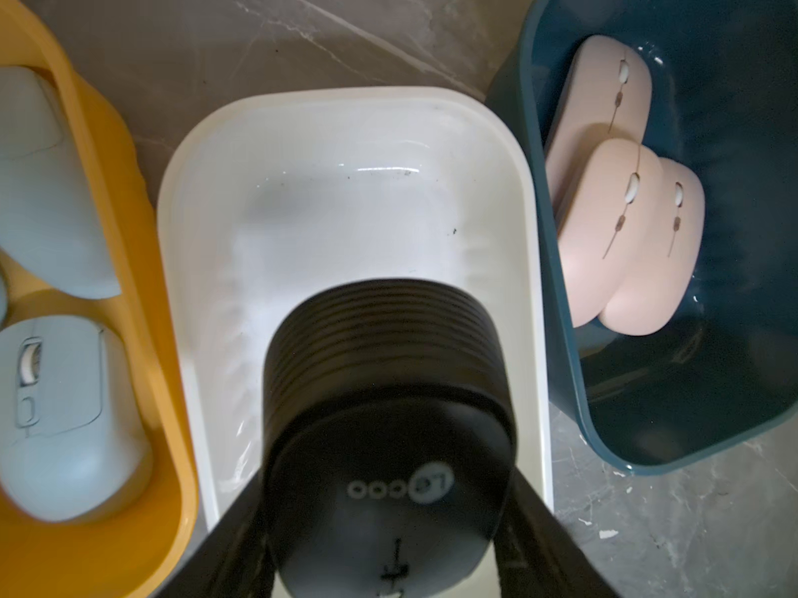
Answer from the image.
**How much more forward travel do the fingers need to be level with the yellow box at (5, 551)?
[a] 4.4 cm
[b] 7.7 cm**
a

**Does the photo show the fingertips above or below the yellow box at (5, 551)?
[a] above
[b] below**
a

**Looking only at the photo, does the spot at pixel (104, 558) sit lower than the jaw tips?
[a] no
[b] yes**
b

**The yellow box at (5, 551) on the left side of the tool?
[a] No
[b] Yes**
b

